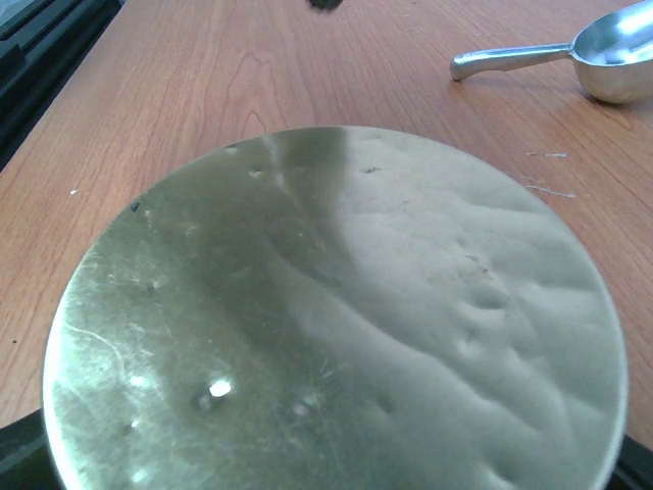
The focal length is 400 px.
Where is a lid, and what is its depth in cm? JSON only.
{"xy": [328, 306], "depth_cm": 5.8}
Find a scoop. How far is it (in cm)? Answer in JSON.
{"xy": [610, 53], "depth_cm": 23.2}
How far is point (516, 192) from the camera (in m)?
0.072
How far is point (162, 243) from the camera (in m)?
0.068
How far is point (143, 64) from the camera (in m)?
0.278
